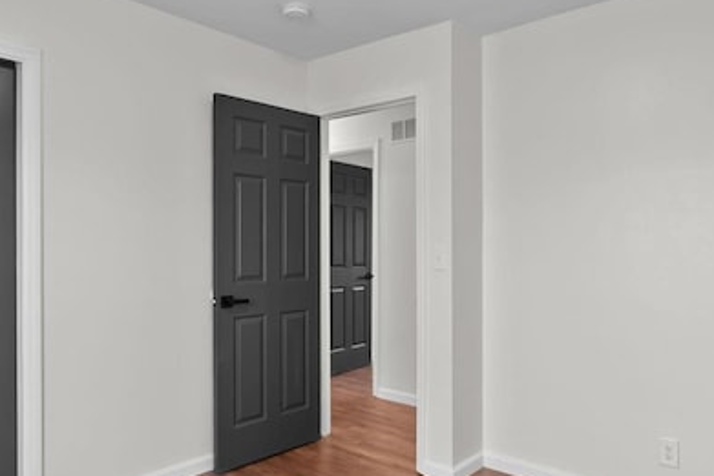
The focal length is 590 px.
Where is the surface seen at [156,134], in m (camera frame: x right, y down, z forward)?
(-1.03, -0.53, 3.02)

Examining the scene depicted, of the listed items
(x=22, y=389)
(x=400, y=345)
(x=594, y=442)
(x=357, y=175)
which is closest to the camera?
(x=22, y=389)

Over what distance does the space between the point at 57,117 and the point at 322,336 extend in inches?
78.7

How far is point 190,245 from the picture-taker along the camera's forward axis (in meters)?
3.18

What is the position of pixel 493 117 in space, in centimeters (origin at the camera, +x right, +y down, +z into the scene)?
(77, -68, 339)

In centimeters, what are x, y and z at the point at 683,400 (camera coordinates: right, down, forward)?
(149, 75, 274)

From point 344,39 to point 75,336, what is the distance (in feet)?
7.00

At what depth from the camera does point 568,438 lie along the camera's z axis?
10.1ft

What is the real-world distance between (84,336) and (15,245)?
51 centimetres

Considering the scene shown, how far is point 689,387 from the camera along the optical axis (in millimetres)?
2723

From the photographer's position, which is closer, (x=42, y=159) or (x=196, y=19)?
(x=42, y=159)

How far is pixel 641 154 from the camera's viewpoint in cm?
287

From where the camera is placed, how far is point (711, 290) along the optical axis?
267 centimetres

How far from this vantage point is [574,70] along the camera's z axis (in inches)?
121

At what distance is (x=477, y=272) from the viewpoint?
3371mm

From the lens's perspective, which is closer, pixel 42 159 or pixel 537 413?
pixel 42 159

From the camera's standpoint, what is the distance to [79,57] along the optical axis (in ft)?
8.99

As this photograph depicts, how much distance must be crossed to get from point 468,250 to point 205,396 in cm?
166

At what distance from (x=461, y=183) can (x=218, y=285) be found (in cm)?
143

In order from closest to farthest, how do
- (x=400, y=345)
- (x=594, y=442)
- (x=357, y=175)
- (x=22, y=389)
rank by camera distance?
(x=22, y=389)
(x=594, y=442)
(x=400, y=345)
(x=357, y=175)

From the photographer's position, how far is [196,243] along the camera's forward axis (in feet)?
10.5

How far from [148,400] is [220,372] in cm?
40

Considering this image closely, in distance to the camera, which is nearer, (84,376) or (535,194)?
(84,376)
